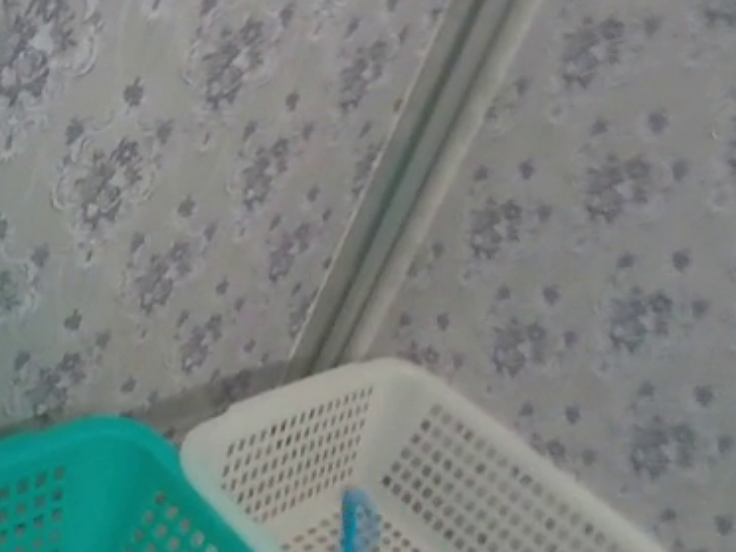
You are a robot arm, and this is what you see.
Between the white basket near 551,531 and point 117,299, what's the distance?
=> About 0.344m
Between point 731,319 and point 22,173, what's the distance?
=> About 0.411m
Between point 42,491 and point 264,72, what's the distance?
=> About 0.248m
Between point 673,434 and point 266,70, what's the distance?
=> About 0.346m
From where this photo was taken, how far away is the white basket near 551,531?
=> About 0.554m
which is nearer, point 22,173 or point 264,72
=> Point 22,173
